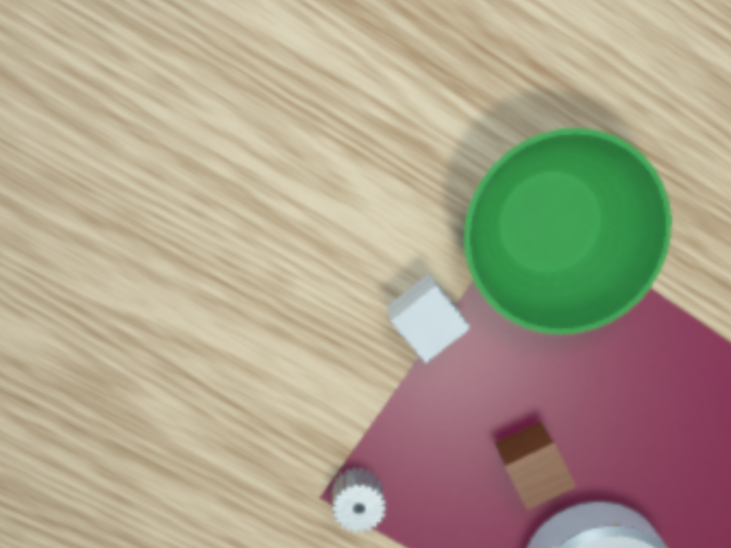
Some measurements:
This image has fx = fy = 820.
spatial distance point (705,96) to the gear at (357,499): 0.286 m
the bowl at (568,231) ↔ the block at (427,318) distance: 0.092 m
the block at (427,318) depth from viewpoint: 0.424 m
straight-line distance the cube at (534,464) to point (357,148): 0.195 m
the cube at (534,464) range from camera: 0.446 m
distance between point (172,153) and point (538,468): 0.259 m
distance camera to the gear at (357,499): 0.455 m
the bowl at (568,231) range from camera: 0.443 m
